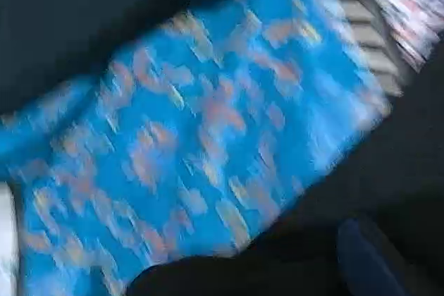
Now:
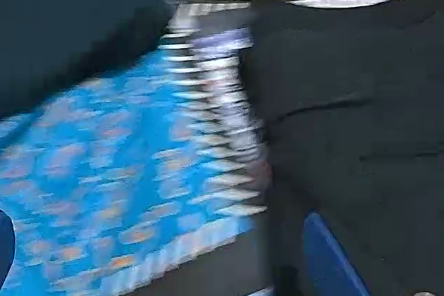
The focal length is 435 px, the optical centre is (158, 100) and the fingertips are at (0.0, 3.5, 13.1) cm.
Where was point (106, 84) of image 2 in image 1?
[210, 23]
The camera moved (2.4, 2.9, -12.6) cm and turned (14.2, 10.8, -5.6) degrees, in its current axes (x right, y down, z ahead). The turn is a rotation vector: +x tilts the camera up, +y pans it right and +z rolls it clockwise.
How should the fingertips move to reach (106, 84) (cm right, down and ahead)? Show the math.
Same point in image 1: (210, 23)
Lens distortion: small
Without the rotation = (210, 23) rotated by (-14.2, -10.8, 5.6) degrees = (129, 133)
Shift in y = 133 - 84 = 49 px
Pixels from centre = 133 - 100 = 33 px
Depth = (focal length * move down - pixels from centre * move ahead) / shift = (435 * 2.9 - 33 * (-12.6)) / 49 = (1261.5 - (-415.8)) / 49 = 1677.3 / 49 = 34.2 cm
Right of the camera = (x - centre x) * depth / focal length = (106 - 158) * 34.2 / 435 = -4.1 cm
Down from the camera = (y - centre y) * depth / focal length = (84 - 100) * 34.2 / 435 = -1.3 cm
From the fingertips = (right, down, depth) - fingertips = (-4.1, -1.3, 34.2) - (0.0, 3.5, 13.1) = (-4.1, -4.8, 21.1) cm
Would closing now pinch that exact spot? no
